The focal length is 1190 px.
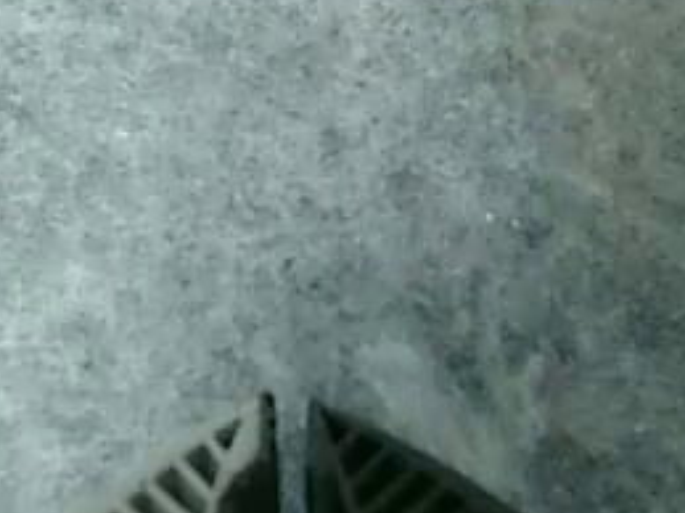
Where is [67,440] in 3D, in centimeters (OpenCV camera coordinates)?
(-2.9, 2.0, 13.0)

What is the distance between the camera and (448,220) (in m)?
0.130

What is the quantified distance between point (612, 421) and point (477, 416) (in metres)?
0.014

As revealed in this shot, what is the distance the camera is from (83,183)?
0.134 m

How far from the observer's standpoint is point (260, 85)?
0.134 meters

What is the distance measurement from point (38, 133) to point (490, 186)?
51 mm

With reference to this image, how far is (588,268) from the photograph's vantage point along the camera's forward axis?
12.9 cm

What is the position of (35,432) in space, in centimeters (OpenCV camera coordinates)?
(-3.3, 1.9, 13.0)

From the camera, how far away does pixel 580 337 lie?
128mm

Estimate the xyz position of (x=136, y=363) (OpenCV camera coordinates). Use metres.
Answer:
(-0.022, 0.012, 0.131)

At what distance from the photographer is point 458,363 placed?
0.128 meters

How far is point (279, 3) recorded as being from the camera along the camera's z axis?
135 mm

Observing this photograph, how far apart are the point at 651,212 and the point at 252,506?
5.4 cm

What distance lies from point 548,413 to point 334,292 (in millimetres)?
26

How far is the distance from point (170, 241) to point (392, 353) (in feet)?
0.090

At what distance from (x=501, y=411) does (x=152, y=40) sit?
57mm

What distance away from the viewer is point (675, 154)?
0.130 meters

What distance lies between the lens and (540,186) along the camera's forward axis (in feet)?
0.427
